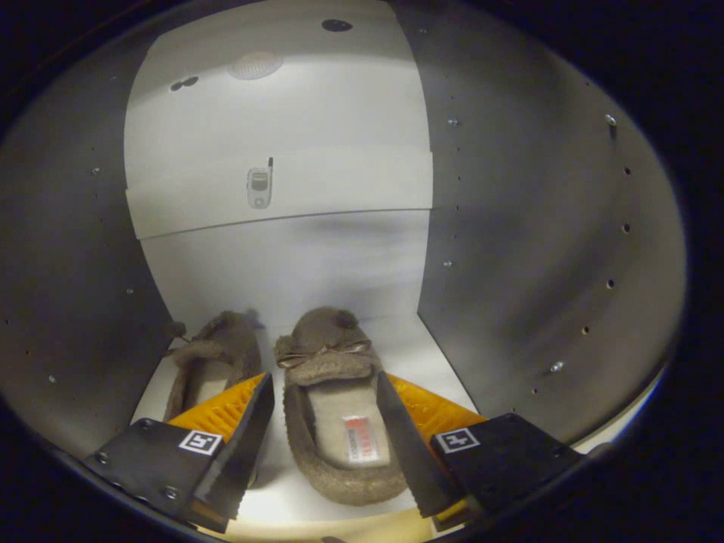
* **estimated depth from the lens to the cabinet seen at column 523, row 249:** 14.2 cm
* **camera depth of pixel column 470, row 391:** 20.3 cm
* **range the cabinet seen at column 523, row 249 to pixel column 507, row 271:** 2.6 cm
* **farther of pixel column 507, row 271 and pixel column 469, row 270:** pixel column 469, row 270
